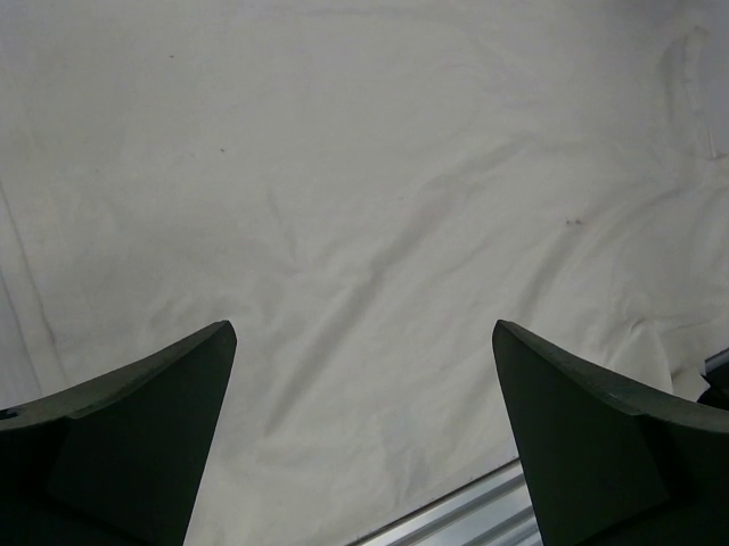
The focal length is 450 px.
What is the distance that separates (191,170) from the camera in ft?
0.92

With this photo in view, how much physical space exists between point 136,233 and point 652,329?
47.1 cm

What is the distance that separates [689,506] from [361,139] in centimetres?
30.3

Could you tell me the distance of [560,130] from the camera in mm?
409

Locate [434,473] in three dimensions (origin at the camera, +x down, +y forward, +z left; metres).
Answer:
(0.149, 0.341, -0.052)

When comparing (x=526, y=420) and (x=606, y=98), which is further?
(x=606, y=98)

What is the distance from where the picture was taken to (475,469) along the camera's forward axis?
357 mm

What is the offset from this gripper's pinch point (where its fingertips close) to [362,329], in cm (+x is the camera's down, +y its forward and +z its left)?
(1.8, 17.3, 0.2)

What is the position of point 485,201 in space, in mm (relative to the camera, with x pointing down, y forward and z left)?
(-65, 371, -98)

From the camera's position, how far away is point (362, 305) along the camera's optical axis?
32.3 cm

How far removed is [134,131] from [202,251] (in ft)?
0.27

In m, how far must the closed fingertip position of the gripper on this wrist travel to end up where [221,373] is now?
0.05

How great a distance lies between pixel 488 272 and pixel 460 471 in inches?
6.32

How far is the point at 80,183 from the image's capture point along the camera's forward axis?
0.844 ft

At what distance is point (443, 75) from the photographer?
360 millimetres

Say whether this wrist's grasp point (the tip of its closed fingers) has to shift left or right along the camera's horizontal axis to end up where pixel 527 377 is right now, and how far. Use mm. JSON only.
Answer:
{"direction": "right", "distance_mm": 45}

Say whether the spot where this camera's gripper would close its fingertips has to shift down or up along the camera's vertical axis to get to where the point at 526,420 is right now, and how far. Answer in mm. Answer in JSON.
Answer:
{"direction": "down", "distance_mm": 21}

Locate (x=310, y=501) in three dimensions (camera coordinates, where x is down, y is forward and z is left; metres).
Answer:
(0.150, 0.302, 0.039)

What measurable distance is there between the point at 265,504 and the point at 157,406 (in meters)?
0.23

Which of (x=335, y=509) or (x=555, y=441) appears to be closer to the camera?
(x=555, y=441)

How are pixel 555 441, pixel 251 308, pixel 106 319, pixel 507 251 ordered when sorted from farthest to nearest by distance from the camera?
1. pixel 507 251
2. pixel 251 308
3. pixel 106 319
4. pixel 555 441

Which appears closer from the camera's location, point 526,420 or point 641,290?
point 526,420

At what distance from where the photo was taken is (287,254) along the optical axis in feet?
0.99

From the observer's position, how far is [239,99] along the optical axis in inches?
11.62

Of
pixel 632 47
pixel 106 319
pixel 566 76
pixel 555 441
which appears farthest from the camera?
pixel 632 47

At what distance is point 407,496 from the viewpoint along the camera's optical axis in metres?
0.33

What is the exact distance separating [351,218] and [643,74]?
37.6 centimetres
